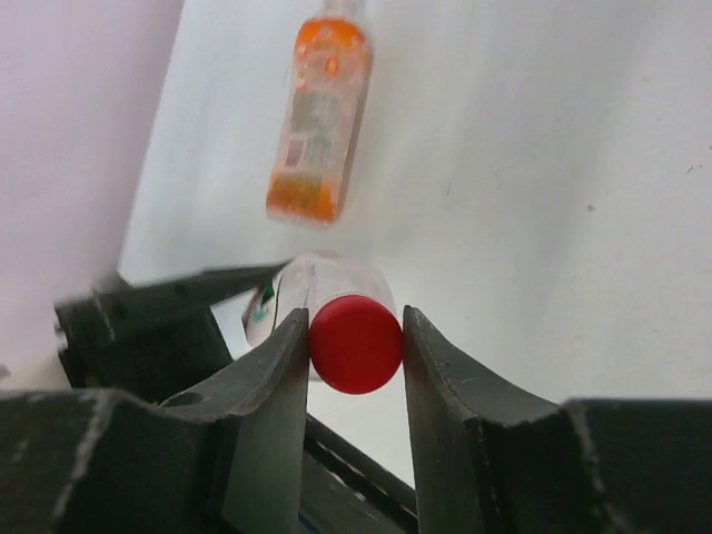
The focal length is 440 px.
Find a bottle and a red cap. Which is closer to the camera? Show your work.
Bottle: pixel (332, 55), depth ≈ 36.2 cm
Red cap: pixel (354, 333), depth ≈ 13.9 cm
Depths: 13.9 < 36.2
Closer to the camera: red cap
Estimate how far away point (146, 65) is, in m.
0.632
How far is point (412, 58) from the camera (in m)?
0.378
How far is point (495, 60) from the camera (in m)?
0.334
